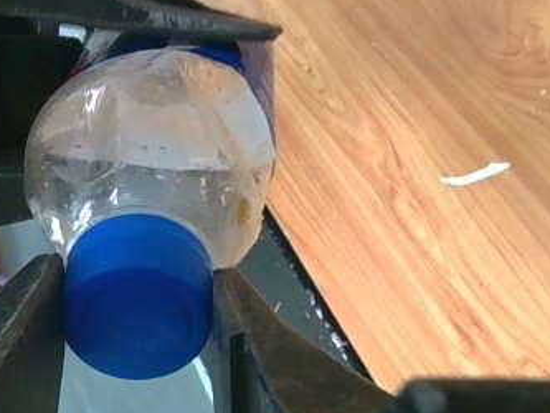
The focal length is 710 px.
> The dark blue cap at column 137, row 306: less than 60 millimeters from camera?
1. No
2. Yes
1
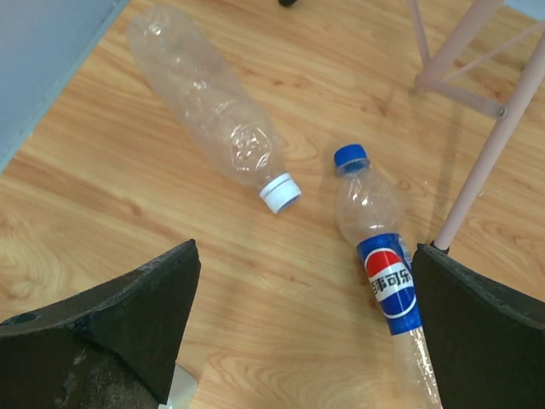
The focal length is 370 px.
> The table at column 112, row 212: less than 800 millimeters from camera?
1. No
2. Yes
2
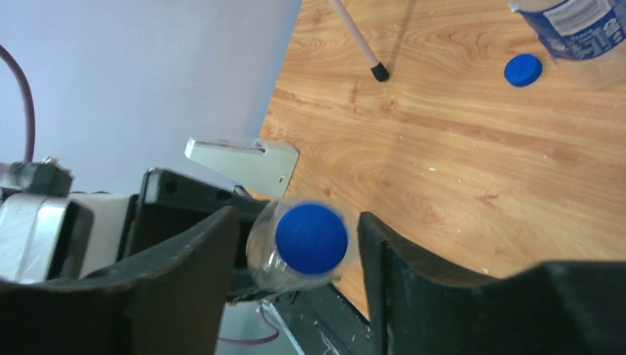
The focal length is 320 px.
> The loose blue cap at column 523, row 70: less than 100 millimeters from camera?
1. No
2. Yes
1
